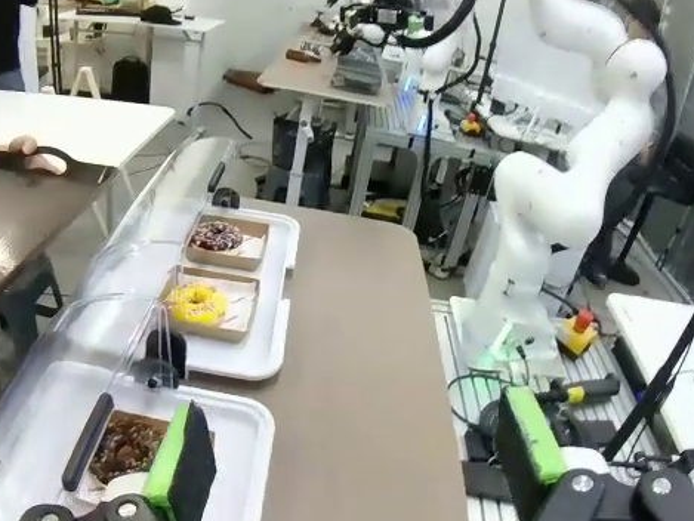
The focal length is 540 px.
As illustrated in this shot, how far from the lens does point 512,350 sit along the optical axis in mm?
1094

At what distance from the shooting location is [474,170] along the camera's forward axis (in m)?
2.561

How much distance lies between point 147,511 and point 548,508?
73 mm

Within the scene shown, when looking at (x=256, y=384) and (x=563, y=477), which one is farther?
(x=256, y=384)

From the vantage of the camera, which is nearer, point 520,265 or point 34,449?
point 34,449

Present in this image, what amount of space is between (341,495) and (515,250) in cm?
59.9

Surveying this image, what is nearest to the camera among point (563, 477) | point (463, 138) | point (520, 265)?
point (563, 477)

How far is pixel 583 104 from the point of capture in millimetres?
2211

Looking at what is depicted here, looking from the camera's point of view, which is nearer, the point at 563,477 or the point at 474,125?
the point at 563,477

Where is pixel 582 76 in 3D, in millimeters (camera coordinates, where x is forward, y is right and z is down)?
(2190, 1084, -823)

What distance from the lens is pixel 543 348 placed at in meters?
1.105

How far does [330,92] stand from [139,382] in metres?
1.727

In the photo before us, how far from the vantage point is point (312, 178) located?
8.270ft

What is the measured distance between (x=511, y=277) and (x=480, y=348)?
167 mm

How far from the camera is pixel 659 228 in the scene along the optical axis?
10.714 feet

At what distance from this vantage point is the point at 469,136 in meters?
2.476

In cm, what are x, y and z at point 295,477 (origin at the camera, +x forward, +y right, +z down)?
(62.0, -6.0, 26.6)

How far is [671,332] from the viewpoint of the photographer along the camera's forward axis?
1185 millimetres

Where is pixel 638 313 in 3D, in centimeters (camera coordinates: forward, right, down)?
(123.1, 74.6, 13.5)

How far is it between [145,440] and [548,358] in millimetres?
863

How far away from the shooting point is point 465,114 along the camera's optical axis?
270.6cm

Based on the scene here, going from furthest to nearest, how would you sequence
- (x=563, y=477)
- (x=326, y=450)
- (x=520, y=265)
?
(x=520, y=265) → (x=326, y=450) → (x=563, y=477)

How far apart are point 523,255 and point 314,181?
1.649 m
